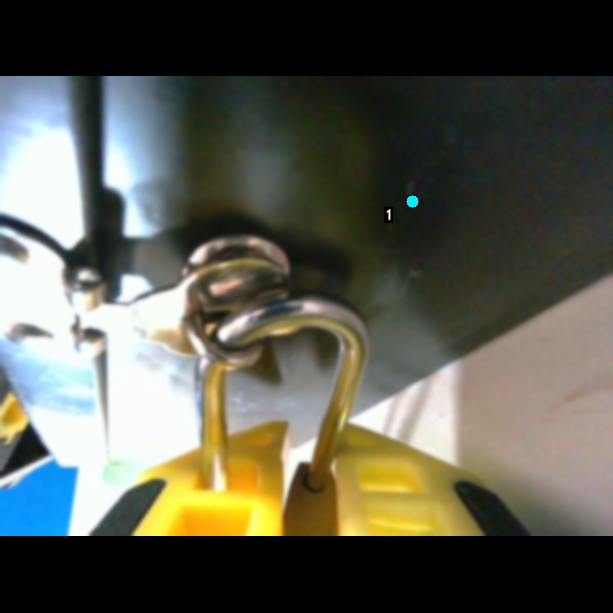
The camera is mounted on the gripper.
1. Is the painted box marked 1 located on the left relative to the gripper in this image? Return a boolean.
false
